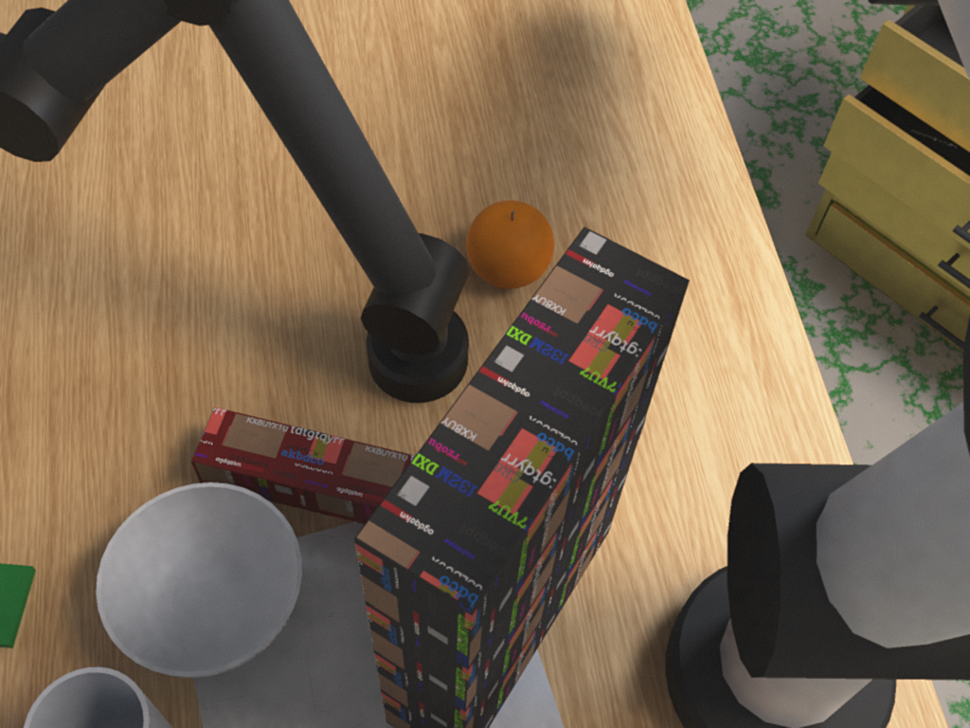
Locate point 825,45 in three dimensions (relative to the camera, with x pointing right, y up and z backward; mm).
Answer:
(680, 637, -2304)

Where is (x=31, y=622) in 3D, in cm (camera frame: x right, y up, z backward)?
(-30.3, -17.2, -77.0)

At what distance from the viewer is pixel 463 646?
50.6 centimetres

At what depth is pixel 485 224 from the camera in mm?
878

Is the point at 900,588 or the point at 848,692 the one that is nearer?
the point at 900,588

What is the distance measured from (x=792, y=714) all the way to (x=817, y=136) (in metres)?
1.679

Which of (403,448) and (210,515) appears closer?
(210,515)

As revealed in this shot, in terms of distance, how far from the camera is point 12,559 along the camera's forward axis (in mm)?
792

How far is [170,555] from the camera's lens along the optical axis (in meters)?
0.787

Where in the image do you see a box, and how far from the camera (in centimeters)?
[514, 488], 48.8 centimeters

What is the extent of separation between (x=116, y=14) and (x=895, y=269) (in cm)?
159.0

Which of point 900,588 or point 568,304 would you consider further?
point 568,304

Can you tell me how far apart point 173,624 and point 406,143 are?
450mm

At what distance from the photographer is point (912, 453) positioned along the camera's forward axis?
1.465 ft

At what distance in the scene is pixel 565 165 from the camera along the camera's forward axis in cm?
98.6

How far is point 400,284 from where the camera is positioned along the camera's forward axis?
76.3 centimetres

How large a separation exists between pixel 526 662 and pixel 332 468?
0.184 metres

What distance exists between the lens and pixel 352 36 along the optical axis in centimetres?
105.7
